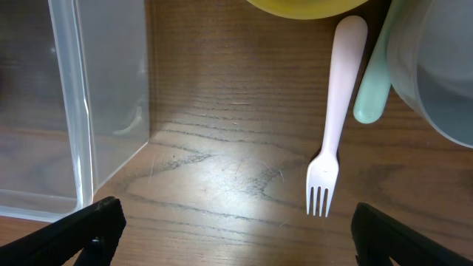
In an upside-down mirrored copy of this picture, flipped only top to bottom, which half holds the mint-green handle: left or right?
right

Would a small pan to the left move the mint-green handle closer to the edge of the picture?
yes

